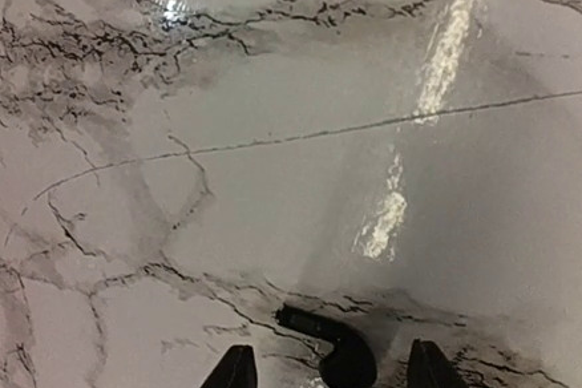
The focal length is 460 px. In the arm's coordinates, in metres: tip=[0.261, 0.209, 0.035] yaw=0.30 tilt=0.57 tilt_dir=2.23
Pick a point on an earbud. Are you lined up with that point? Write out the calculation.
Earbud: at (347, 368)
Going straight down, the gripper lands at: (353, 328)
Error right in the picture ≈ -0.002 m
Error up in the picture ≈ -0.012 m
Picture right, in the arm's axes = (cos(yaw), sin(yaw)) = (cos(0.30), sin(0.30)) = (0.955, 0.296)
Picture up, in the arm's axes = (-sin(yaw), cos(yaw)) = (-0.296, 0.955)
Move = error right * picture right + error up * picture up = -0.002 * (0.955, 0.296) + (-0.012) * (-0.296, 0.955) = (0.002, -0.012) m
New position = tip + move = (0.261, 0.209) + (0.002, -0.012) = (0.263, 0.197) m
Distance to move = sqrt(0.002^2 + (-0.012)^2) = 0.012 m
Lined up (within 0.02 m)? 0.012 < 0.02, so yes
